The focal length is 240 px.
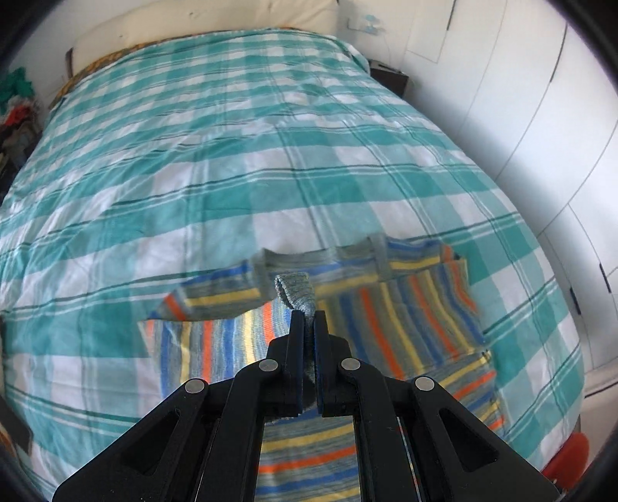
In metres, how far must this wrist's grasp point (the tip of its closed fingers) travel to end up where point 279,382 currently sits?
0.061

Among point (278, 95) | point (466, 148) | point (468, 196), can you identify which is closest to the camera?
point (468, 196)

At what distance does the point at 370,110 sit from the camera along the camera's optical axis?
589 mm

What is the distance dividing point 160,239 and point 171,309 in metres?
0.112

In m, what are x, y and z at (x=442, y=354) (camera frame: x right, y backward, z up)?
(0.167, -0.239, -0.121)

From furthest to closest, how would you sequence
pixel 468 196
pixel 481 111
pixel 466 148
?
pixel 466 148 > pixel 481 111 > pixel 468 196

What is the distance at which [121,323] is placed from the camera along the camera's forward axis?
22.0cm

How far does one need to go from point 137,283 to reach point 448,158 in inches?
26.27

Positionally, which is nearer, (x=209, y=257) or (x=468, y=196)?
(x=209, y=257)

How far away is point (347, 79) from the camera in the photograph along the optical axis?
0.756 metres

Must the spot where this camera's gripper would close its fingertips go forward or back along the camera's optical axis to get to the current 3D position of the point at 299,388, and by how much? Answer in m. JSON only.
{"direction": "back", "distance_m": 0.062}

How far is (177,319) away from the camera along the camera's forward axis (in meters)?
0.235

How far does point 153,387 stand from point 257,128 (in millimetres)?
523

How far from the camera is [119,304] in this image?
0.753 feet

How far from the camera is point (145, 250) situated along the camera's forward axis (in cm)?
27.8

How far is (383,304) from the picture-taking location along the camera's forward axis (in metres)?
0.267

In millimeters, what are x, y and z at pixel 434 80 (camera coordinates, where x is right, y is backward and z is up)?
(852, -1084, 1163)

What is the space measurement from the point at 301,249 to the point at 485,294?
29.6 centimetres

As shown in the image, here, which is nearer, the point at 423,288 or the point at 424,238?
the point at 423,288

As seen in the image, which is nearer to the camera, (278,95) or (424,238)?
(424,238)

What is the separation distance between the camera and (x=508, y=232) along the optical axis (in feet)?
1.156

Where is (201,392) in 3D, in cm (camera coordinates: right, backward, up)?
(-3.3, -6.1, -4.3)

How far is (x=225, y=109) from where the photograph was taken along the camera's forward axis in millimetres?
552

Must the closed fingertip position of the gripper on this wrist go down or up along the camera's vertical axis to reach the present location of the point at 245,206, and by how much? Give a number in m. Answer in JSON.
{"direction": "up", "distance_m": 0.105}

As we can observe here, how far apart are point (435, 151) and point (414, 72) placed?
1368 millimetres

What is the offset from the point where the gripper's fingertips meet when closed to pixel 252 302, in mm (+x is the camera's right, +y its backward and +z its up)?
(-59, -124, -17)

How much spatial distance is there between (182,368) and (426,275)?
317 millimetres
